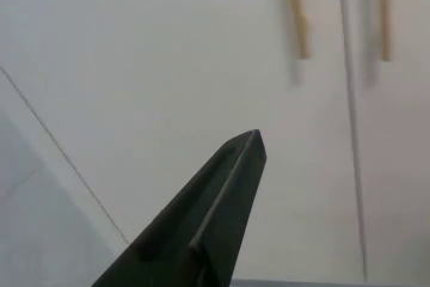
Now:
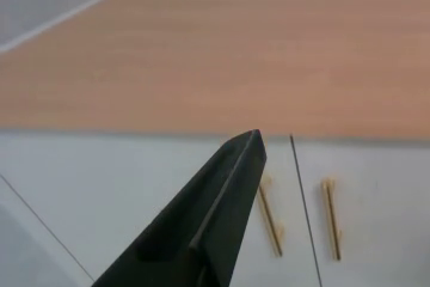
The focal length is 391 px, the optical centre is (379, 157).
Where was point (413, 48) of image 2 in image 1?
out of view
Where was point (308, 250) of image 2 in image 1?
[342, 62]
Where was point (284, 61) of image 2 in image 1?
out of view
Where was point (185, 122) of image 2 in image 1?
out of view
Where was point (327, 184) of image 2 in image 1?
out of view
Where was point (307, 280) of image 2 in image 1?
[336, 126]
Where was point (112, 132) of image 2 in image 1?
out of view
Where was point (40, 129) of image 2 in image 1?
out of view
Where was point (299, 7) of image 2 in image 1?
out of view
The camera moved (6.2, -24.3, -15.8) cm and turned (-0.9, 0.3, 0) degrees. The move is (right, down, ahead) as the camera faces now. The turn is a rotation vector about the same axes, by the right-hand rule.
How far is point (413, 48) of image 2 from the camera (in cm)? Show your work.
In image 1: out of view, so can't triangulate
Estimated depth ~ 53.2 cm
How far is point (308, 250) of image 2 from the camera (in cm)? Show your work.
In image 1: (342, 62)
Lens distortion: small
Corrected for the turn = (342, 62) rotated by (0.9, -0.3, 0) degrees = (340, 55)
Disparity in y = 55 - 250 = -195 px
Pixels from centre = 55 - 157 = -102 px
Depth = (focal length * move down - pixels from centre * move ahead) / disparity = (391 * (-24.3) - (-102) * (-15.8)) / (-195) = (-9501.3 - 1611.6) / (-195) = -11112.9 / (-195) = 57.0 cm
